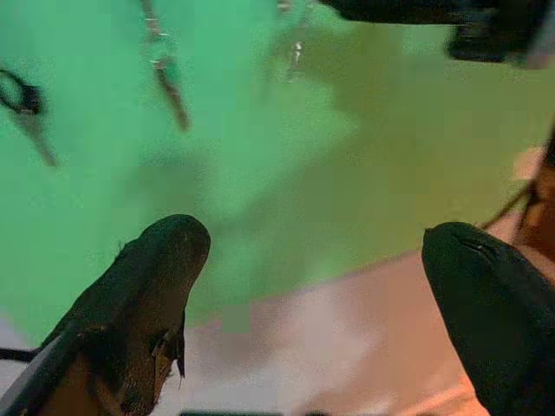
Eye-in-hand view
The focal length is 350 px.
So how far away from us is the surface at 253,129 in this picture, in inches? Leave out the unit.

11.2

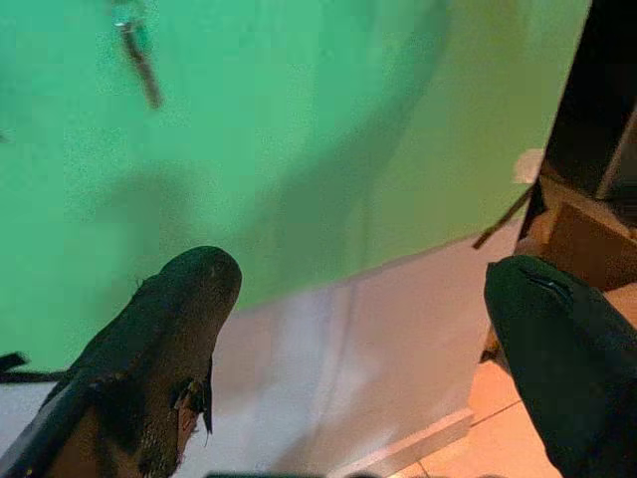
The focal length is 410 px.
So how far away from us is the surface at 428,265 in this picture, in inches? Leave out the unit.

20.0

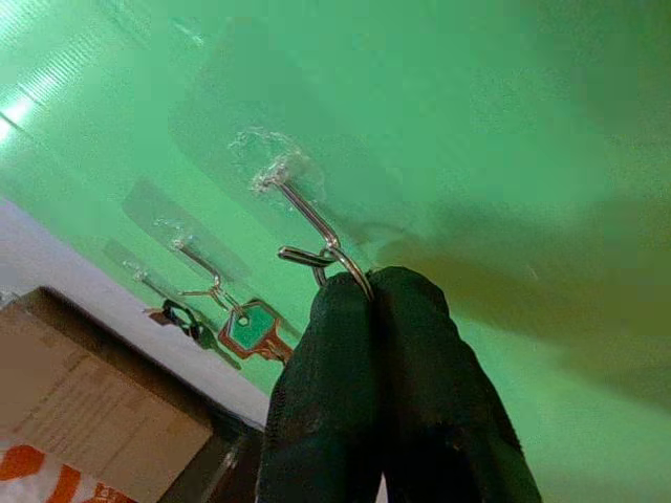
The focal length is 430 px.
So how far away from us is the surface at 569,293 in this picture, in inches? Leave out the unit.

3.5

